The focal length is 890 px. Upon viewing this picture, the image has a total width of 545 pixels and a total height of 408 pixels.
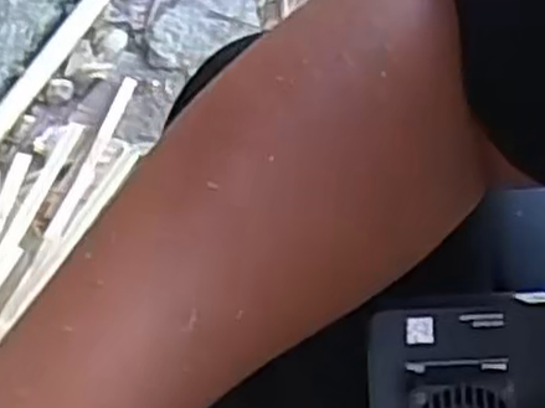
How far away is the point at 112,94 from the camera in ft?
3.000

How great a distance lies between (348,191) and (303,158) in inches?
0.72

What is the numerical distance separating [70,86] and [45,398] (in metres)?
0.687

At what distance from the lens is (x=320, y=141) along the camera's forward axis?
28.3 centimetres

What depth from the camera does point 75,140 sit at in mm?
874

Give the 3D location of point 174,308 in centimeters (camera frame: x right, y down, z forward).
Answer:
(-3.0, 3.2, 27.7)

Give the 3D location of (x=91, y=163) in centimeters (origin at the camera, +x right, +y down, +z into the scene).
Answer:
(-17.9, -4.1, 88.3)

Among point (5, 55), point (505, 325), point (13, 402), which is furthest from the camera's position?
point (5, 55)

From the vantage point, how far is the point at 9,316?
78.5 cm

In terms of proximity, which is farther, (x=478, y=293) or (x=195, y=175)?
(x=478, y=293)

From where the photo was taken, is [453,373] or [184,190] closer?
[184,190]

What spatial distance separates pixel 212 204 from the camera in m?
0.281

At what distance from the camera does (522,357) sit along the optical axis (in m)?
0.338

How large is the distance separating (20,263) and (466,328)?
23.00 inches

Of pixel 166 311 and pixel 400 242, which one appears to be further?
pixel 400 242

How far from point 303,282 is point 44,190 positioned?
614mm

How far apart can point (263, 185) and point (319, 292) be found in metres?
0.042

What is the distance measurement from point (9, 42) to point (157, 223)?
2.206ft

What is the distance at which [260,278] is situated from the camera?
0.281m

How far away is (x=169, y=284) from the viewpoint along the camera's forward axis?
278 mm

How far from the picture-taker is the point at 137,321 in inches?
10.81

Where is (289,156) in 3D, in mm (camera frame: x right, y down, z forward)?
(5, -15, 282)

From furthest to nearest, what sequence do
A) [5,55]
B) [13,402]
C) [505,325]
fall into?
[5,55]
[505,325]
[13,402]
